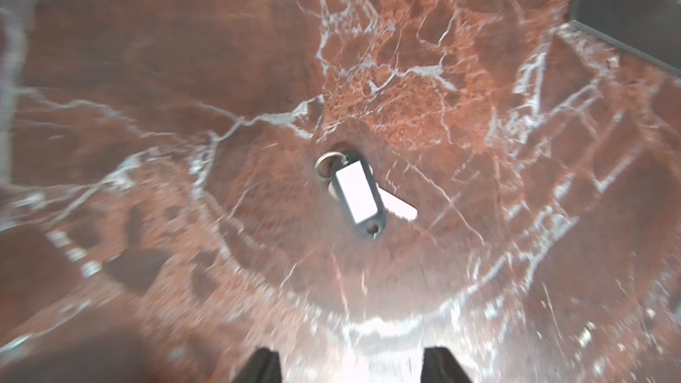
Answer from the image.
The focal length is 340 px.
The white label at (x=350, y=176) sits one hundred three millimetres from the gripper's fingertips.
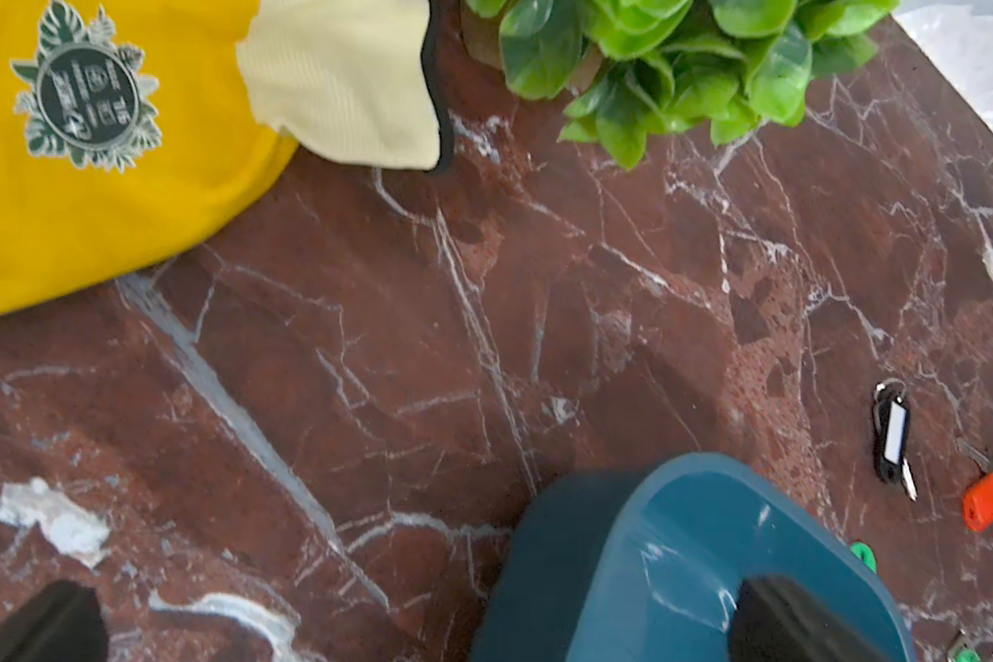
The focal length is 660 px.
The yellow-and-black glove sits one hundred sixty-four millimetres from the gripper's fingertips.
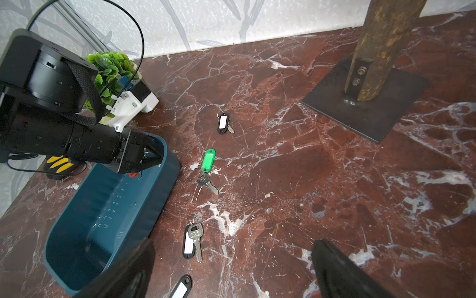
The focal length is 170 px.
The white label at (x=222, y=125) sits two hundred eighty-eight millimetres from the gripper's fingertips.
